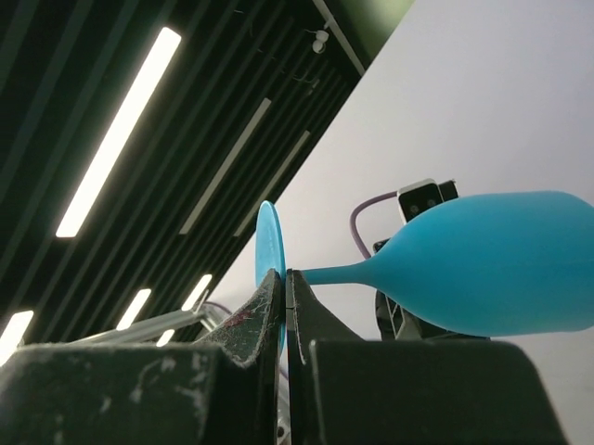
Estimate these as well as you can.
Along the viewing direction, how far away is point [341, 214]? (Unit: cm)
80.6cm
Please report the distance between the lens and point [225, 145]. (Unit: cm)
246.2cm
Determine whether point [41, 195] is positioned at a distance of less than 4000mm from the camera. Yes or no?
yes
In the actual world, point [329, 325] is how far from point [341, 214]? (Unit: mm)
726mm
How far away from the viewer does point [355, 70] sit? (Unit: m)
2.854m
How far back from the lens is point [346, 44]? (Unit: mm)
2470mm
